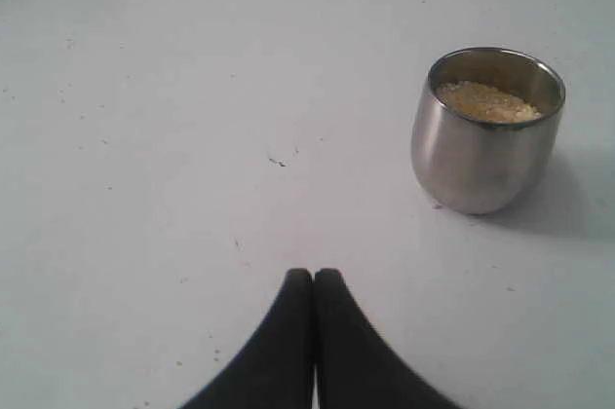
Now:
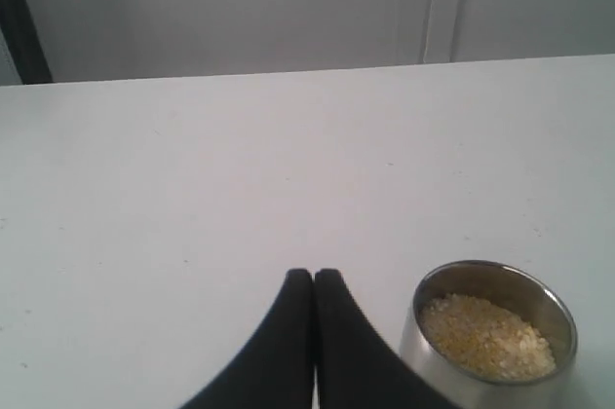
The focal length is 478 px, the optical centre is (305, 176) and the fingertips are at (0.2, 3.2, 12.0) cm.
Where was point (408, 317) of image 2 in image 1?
[424, 89]
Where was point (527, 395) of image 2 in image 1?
[516, 140]
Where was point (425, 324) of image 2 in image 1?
[438, 96]
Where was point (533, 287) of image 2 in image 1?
[527, 64]
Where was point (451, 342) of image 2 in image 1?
[458, 109]
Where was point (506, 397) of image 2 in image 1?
[500, 142]
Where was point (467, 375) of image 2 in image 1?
[469, 120]
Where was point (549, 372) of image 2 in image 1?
[535, 119]
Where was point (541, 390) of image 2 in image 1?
[527, 132]
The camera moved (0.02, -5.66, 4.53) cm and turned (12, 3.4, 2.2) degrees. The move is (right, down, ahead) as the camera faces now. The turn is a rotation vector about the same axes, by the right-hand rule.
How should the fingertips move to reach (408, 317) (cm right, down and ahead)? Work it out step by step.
Match in image 1: (424, 89)
Lens distortion: small
With the camera's turn undone = (424, 89) rotated by (-12, -3.4, -2.2) degrees = (391, 187)
Shift in y = 187 - 317 = -130 px
Pixels from centre = 187 - 176 = 11 px
Depth = (focal length · move down - pixels from centre · move ahead) / shift = (478 · (-5.66) - 11 · 4.53) / (-130) = (-2705.48 - 49.83) / (-130) = -2755.31 / (-130) = 21.2 cm
Right of the camera = (x - centre x) · depth / focal length = (408 - 305) · 21.2 / 478 = 4.6 cm
Down from the camera = (y - centre y) · depth / focal length = (317 - 176) · 21.2 / 478 = 6.3 cm
Offset = (right, down, depth) - fingertips = (4.6, 6.3, 21.2) - (0.2, 3.2, 12.0) = (4.4, 3.1, 9.2) cm
Would the fingertips close on that exact spot? no
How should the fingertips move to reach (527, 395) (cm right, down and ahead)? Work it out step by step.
Match in image 1: (516, 140)
Lens distortion: small
With the camera's turn undone = (516, 140) rotated by (-12, -3.4, -2.2) degrees = (484, 233)
Shift in y = 233 - 395 = -162 px
Pixels from centre = 233 - 176 = 57 px
Depth = (focal length · move down - pixels from centre · move ahead) / shift = (478 · (-5.66) - 57 · 4.53) / (-162) = (-2705.48 - 258.21) / (-162) = -2963.69 / (-162) = 18.3 cm
Right of the camera = (x - centre x) · depth / focal length = (527 - 305) · 18.3 / 478 = 8.5 cm
Down from the camera = (y - centre y) · depth / focal length = (395 - 176) · 18.3 / 478 = 8.4 cm
Offset = (right, down, depth) - fingertips = (8.5, 8.4, 18.3) - (0.2, 3.2, 12.0) = (8.3, 5.2, 6.3) cm
Would the fingertips close on that exact spot? no
